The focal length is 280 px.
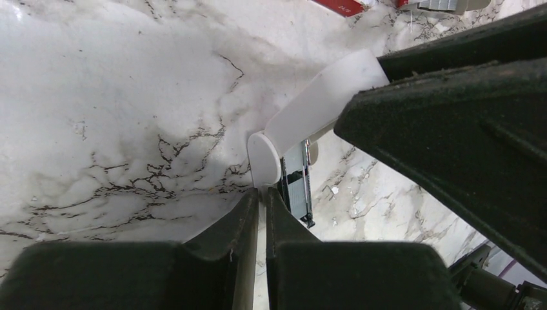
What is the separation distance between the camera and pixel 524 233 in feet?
0.24

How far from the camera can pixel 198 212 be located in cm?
13.8

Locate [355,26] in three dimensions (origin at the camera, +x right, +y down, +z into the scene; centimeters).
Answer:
(4.7, -7.8, 16.4)

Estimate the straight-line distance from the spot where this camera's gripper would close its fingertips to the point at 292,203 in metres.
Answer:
0.02

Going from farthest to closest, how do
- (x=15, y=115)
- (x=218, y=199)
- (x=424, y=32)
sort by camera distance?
1. (x=424, y=32)
2. (x=218, y=199)
3. (x=15, y=115)

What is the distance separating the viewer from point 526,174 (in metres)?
0.07

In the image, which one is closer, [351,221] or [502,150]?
[502,150]

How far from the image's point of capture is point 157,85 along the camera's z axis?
4.34 inches

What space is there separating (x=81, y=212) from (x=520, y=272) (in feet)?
2.63

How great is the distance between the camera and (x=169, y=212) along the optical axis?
0.421ft

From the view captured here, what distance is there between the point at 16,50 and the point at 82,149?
0.04 m

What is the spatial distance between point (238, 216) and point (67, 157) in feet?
0.21

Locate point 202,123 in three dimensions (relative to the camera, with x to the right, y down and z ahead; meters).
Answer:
(-0.033, -0.016, 0.126)

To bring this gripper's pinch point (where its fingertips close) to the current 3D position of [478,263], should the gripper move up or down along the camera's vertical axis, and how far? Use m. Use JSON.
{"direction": "down", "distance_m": 0.159}

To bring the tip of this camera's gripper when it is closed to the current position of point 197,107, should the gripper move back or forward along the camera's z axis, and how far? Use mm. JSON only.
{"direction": "back", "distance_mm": 27}

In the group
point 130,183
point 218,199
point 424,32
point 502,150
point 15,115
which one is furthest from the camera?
point 424,32

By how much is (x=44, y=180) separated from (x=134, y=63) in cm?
5.2

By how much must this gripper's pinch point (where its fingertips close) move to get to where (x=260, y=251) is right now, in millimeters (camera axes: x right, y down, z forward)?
(-2, 38, 21)

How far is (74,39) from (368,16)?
0.499 ft

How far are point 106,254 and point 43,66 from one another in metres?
0.09

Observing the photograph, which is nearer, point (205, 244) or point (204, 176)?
point (205, 244)

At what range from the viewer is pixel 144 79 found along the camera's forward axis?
0.351 feet

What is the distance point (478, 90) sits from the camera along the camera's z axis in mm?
62

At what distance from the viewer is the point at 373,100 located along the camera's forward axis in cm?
7.7

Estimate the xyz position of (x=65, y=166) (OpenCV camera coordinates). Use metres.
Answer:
(-0.076, 0.003, 0.100)

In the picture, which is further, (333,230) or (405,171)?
(333,230)

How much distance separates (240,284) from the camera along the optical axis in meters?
0.07
